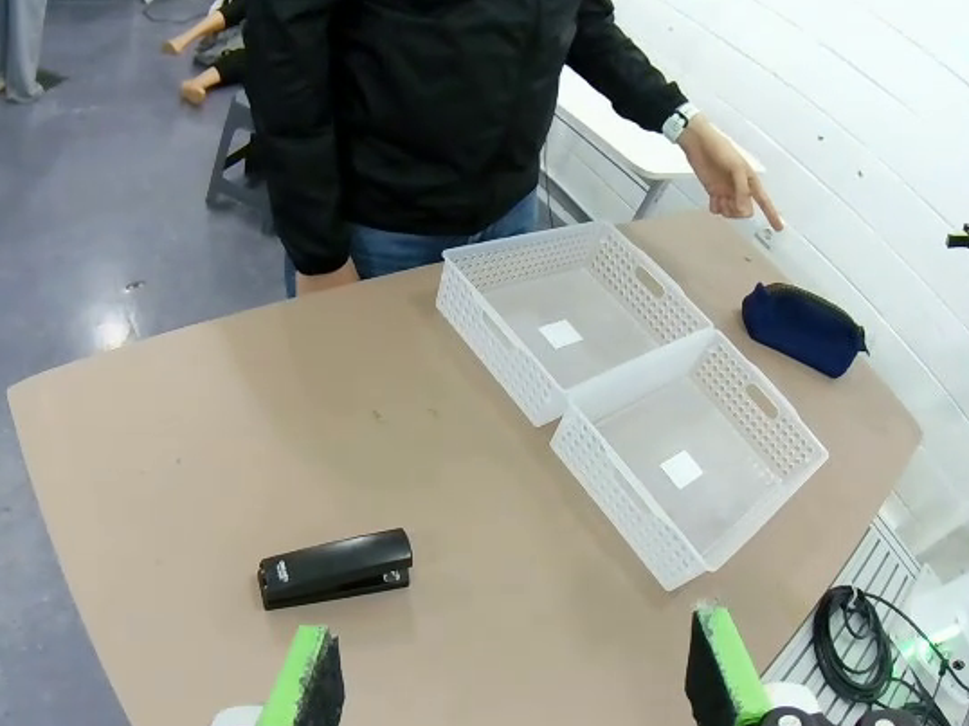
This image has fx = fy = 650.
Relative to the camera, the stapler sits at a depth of 464 mm.
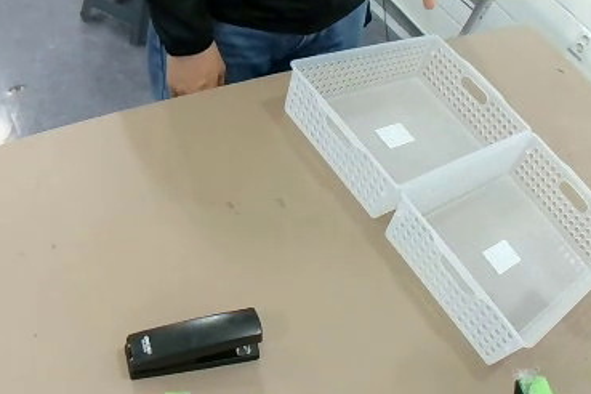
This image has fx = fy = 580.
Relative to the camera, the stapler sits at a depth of 466 mm.
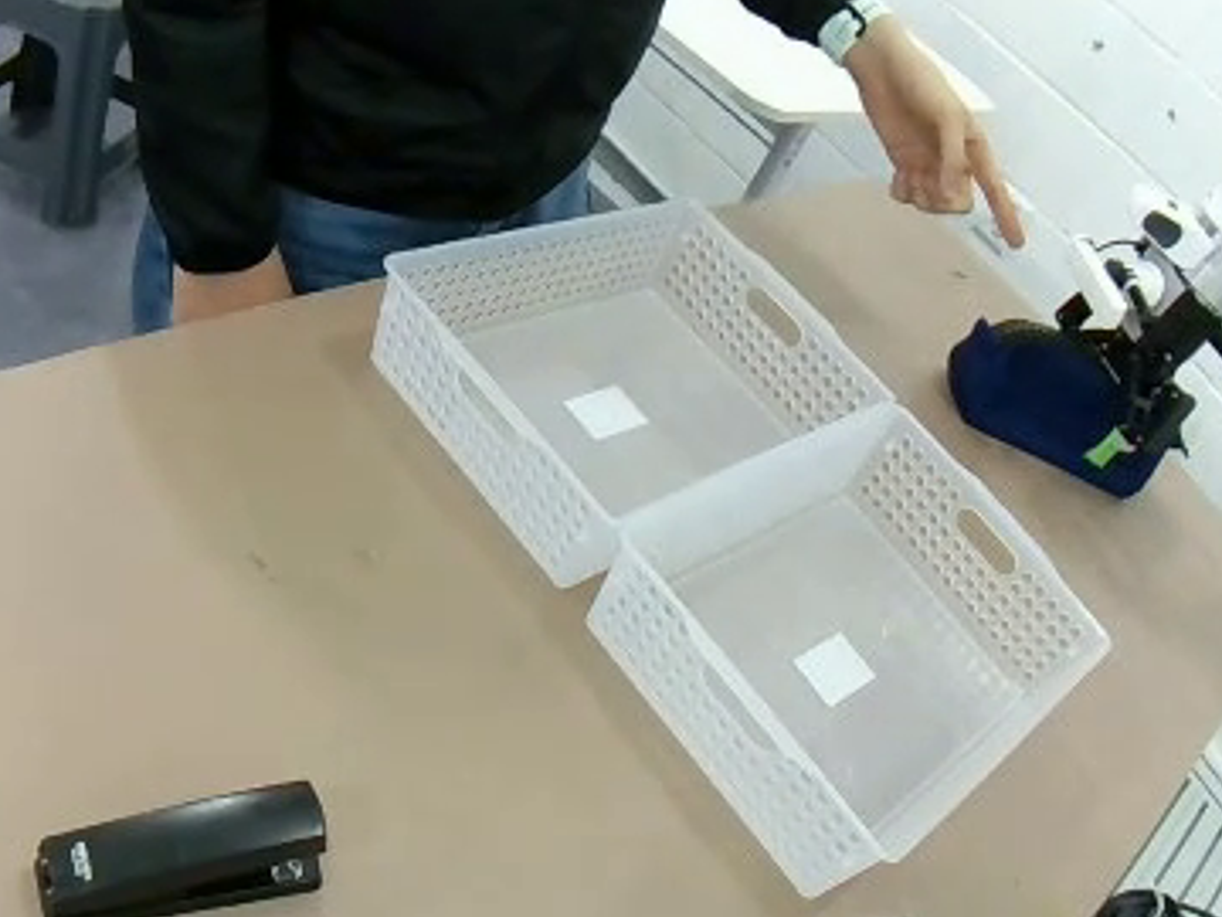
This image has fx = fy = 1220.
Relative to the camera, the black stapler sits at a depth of 466 mm.
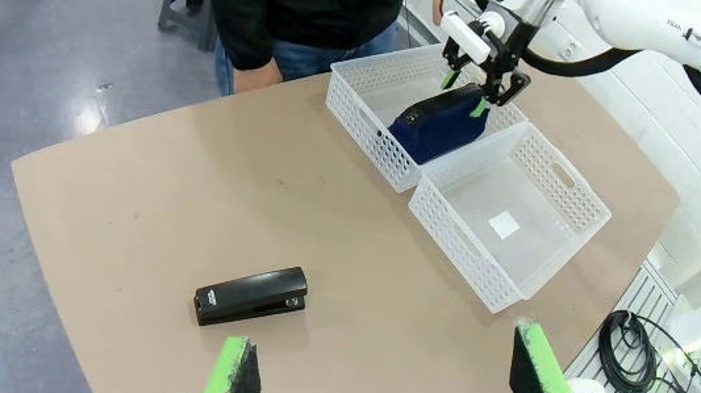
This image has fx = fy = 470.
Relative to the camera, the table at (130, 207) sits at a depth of 512 mm.
